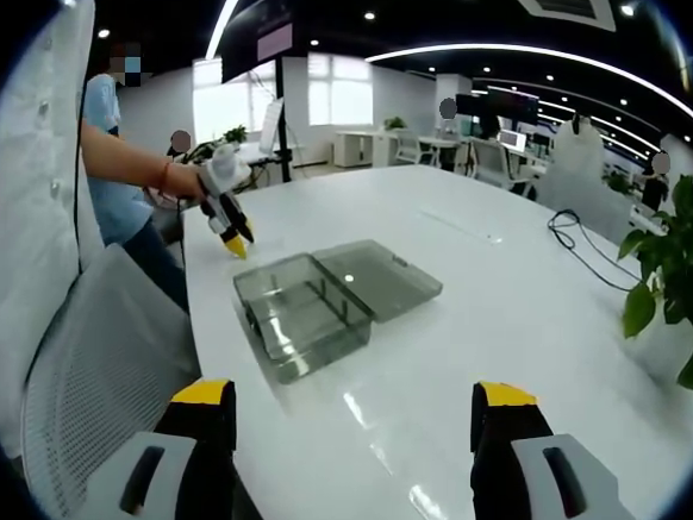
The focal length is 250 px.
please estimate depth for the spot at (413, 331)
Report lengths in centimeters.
28.7 centimeters

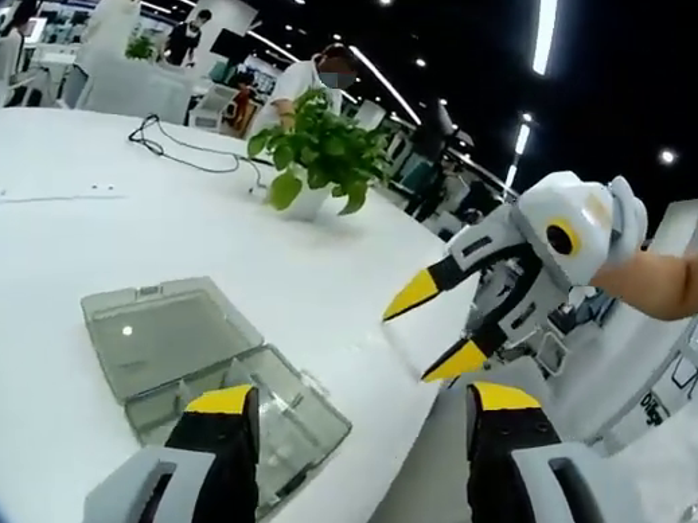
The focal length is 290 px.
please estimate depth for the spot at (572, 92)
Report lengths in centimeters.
206.7 centimeters

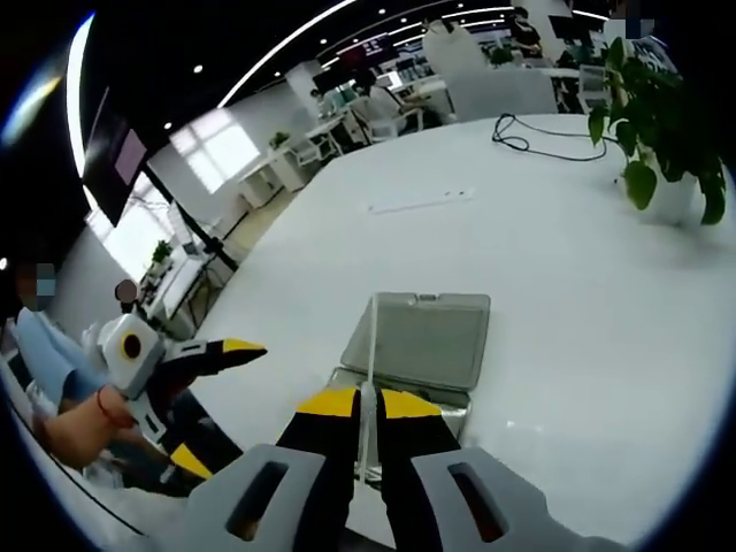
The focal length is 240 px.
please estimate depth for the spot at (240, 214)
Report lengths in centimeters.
440.2 centimeters

